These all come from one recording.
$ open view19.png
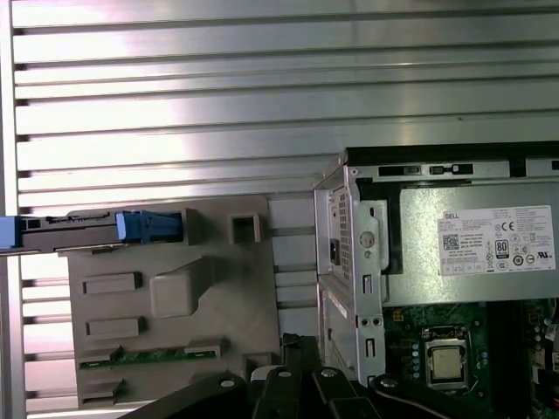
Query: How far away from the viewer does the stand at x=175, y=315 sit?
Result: 23.1 cm
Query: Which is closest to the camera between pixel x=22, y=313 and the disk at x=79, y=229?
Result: the disk at x=79, y=229
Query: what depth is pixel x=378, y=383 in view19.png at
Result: 10.5 cm
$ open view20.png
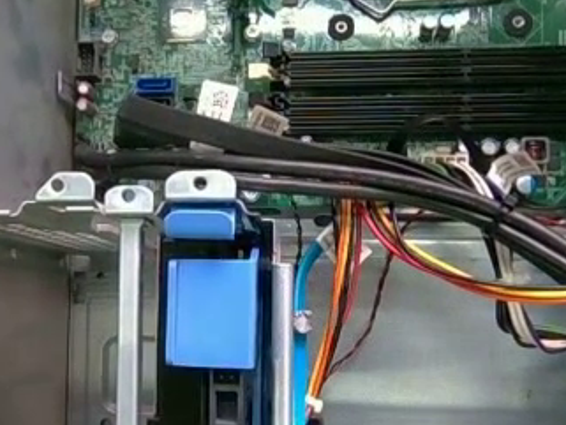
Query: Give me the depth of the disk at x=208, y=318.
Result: 16.5 cm
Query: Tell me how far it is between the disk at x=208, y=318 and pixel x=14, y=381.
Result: 11.9 cm
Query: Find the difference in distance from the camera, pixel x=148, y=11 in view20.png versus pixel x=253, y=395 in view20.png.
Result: 15.1 cm
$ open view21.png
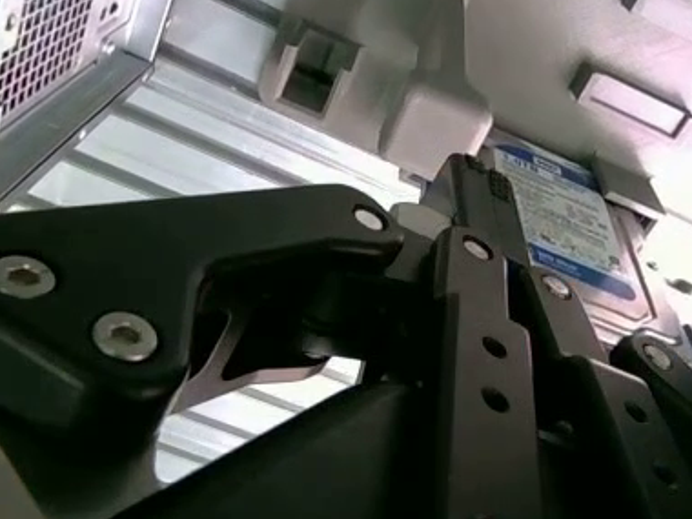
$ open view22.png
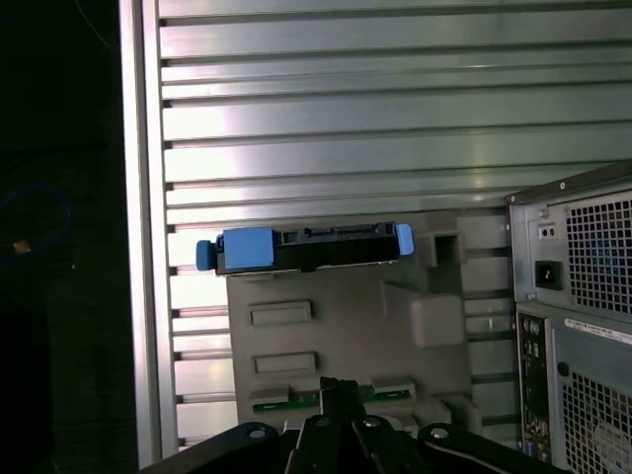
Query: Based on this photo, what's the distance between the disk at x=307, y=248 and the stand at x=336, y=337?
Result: 17.0 cm
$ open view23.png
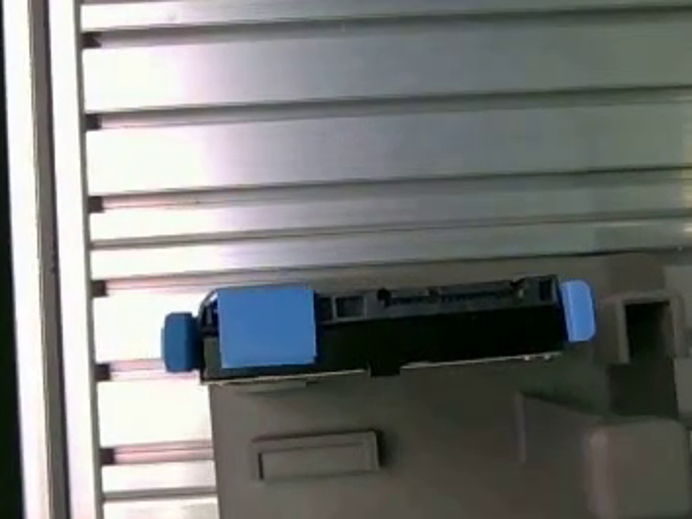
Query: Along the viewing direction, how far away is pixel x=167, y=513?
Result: 35.8 cm
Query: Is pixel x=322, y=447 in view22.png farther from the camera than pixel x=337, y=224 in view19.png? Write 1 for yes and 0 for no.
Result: 0
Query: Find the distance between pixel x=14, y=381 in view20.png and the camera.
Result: 24.4 cm
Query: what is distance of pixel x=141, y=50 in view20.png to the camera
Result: 32.0 cm
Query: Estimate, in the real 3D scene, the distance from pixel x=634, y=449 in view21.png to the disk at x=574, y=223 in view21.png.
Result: 22.8 cm
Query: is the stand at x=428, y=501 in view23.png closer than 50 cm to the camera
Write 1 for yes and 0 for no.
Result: 1
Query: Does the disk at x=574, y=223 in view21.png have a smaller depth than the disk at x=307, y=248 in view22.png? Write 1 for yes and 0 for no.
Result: 0
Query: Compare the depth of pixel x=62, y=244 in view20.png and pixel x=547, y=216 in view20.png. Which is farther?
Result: pixel x=547, y=216 in view20.png
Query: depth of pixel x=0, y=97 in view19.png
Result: 37.9 cm
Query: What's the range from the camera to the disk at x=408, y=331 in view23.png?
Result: 21.0 cm
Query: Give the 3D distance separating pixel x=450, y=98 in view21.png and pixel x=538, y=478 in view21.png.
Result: 15.6 cm
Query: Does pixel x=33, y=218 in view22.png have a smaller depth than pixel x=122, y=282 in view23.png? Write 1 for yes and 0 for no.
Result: 0
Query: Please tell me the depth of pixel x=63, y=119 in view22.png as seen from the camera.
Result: 118.1 cm
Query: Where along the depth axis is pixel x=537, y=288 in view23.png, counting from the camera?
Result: 21.3 cm
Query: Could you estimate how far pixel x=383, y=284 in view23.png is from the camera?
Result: 36.6 cm
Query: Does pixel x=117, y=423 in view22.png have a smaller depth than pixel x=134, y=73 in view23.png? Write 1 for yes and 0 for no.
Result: 0
